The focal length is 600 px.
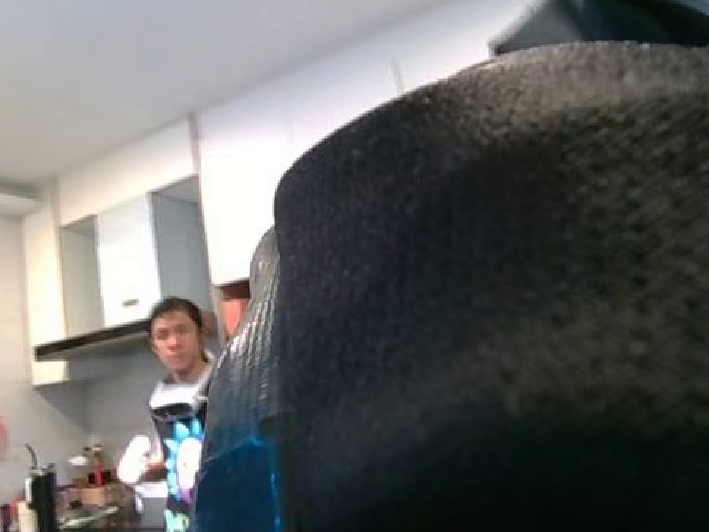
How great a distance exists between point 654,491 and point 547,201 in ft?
0.12

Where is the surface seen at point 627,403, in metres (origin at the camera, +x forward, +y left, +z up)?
(0.068, -0.030, -0.015)

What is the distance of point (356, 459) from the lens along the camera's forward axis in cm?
7.7

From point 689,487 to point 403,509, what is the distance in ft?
0.10

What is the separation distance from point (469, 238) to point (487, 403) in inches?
0.86

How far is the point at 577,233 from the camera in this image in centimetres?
7.6

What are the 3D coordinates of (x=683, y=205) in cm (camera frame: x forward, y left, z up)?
(7.1, -3.8, 0.7)

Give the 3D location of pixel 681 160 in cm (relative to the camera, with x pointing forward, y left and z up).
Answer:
(7.3, -3.9, 1.3)

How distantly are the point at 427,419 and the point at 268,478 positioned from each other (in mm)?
24

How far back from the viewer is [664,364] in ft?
0.22

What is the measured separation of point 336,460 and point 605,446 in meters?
0.03

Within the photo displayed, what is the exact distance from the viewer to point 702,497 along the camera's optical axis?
0.07m

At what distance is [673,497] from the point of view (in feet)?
0.22

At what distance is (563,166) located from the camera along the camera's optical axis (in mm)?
79

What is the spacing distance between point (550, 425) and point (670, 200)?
1.20 inches

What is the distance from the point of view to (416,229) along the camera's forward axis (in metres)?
0.08

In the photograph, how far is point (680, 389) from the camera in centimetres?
6.6

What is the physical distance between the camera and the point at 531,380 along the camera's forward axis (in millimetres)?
72
